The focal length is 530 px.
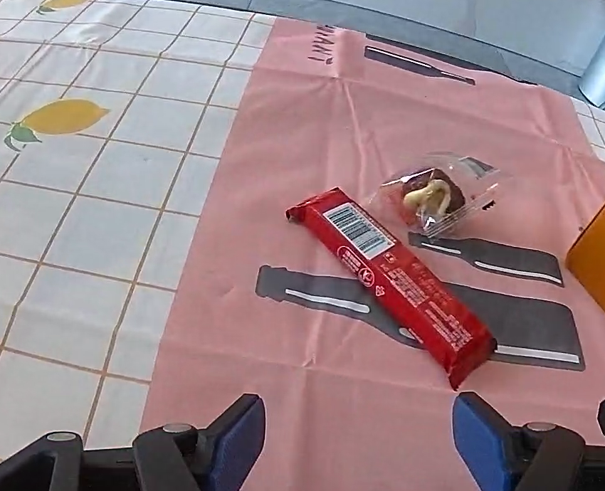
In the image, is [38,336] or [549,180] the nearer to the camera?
[38,336]

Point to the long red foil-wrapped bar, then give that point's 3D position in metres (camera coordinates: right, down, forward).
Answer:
[391,282], at (0.041, 0.017, 0.243)

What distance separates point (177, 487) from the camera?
78mm

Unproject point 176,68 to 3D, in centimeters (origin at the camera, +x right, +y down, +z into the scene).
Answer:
(-9.1, -12.6, 35.5)

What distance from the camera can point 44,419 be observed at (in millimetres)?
183

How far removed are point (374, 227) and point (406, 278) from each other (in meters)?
0.034

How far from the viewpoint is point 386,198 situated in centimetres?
28.7

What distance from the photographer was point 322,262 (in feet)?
0.863

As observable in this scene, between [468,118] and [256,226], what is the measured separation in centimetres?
20.9

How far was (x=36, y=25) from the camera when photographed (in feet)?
1.242

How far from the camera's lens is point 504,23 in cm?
151.4

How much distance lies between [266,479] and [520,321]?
0.158m

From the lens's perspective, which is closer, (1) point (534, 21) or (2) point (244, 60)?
(2) point (244, 60)

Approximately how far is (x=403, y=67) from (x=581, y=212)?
189 mm

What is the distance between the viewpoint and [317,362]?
0.733 feet

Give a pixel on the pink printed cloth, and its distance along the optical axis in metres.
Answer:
(243,245), 0.261 metres

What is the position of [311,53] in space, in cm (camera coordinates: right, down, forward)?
(0.5, -15.4, 40.3)

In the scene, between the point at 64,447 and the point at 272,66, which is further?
the point at 272,66

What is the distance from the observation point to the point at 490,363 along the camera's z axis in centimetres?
23.9
